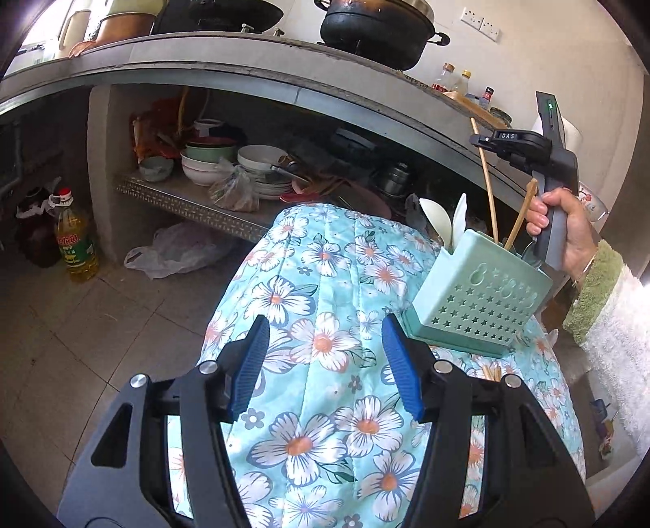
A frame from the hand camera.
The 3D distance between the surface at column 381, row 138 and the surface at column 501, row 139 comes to 59.4 centimetres.
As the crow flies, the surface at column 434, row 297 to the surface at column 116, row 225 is 95.9 centimetres.
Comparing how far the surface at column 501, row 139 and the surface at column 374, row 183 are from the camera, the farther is the surface at column 374, row 183.
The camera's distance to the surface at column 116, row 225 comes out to 64.3 centimetres.
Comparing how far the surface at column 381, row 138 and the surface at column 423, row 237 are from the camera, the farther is the surface at column 381, row 138.
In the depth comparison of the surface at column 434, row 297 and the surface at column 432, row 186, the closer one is the surface at column 434, row 297.
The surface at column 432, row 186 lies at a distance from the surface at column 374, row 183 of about 22.8 centimetres.
